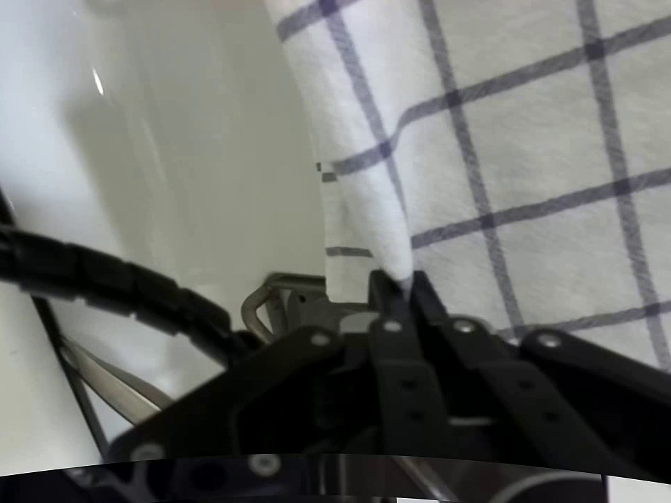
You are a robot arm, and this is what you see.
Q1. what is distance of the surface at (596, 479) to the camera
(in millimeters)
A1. ~74 millimeters

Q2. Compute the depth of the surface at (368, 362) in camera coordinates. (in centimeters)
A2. ~11.8 centimeters

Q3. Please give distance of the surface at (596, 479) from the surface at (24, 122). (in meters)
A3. ~0.314 meters

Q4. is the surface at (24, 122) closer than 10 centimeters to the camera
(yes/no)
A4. no

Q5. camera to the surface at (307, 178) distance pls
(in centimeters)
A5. ~27.6 centimeters

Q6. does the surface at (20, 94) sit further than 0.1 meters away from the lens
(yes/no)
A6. yes

